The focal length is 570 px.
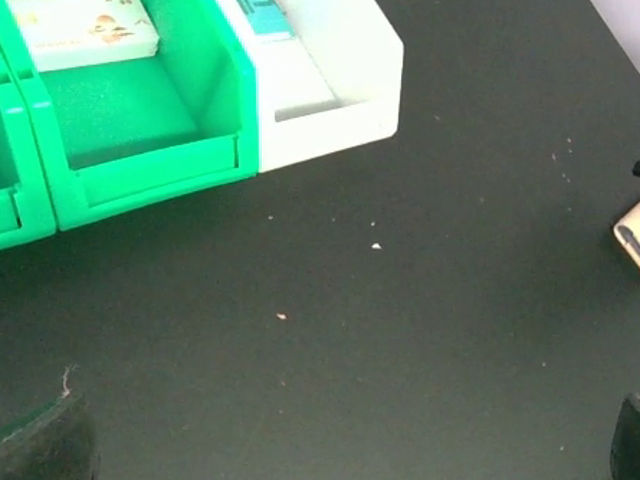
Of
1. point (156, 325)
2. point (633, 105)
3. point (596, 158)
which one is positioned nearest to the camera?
point (156, 325)

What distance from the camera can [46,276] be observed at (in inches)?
12.09

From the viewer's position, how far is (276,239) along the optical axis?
0.37 meters

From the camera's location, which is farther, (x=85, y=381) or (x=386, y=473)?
(x=386, y=473)

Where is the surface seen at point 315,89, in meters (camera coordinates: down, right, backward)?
(-0.117, -0.003, -0.440)

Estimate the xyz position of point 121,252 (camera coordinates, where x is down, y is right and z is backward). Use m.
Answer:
(0.007, -0.113, -0.329)

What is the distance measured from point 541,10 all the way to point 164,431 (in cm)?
61.3

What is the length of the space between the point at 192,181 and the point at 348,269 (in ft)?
0.40

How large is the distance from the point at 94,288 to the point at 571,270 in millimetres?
378

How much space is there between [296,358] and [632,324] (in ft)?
1.05

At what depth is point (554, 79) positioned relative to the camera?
0.59 m

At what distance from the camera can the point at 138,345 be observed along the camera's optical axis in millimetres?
311

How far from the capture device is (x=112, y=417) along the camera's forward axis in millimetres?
291

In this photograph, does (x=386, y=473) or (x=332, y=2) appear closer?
(x=386, y=473)

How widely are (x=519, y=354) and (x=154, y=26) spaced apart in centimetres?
34.9

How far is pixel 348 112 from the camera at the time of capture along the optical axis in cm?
38.2

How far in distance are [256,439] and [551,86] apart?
1.560 feet

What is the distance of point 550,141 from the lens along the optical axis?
54.2 centimetres

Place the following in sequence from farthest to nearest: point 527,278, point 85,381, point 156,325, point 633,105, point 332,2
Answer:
point 633,105, point 527,278, point 332,2, point 156,325, point 85,381

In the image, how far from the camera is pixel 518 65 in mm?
575

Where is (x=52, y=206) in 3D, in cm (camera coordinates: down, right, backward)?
(-1.7, -13.2, -28.5)

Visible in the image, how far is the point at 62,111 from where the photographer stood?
1.137 ft

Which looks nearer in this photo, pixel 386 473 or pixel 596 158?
pixel 386 473
